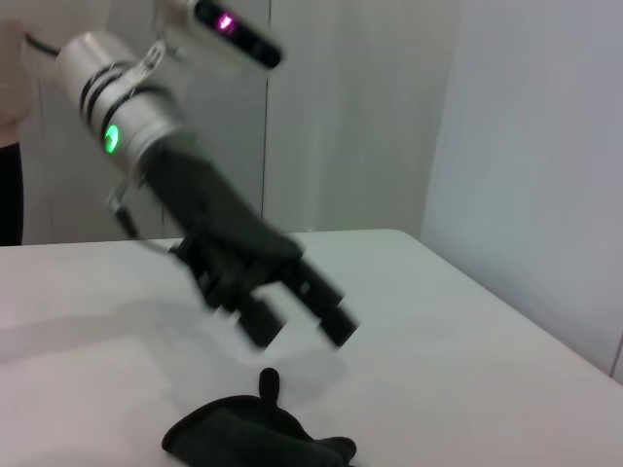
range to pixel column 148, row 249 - 0.746 meters
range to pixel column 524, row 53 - 0.707 meters
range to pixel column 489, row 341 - 0.604 meters
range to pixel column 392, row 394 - 0.506 meters
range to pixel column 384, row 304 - 0.660 meters
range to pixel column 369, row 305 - 0.652 meters
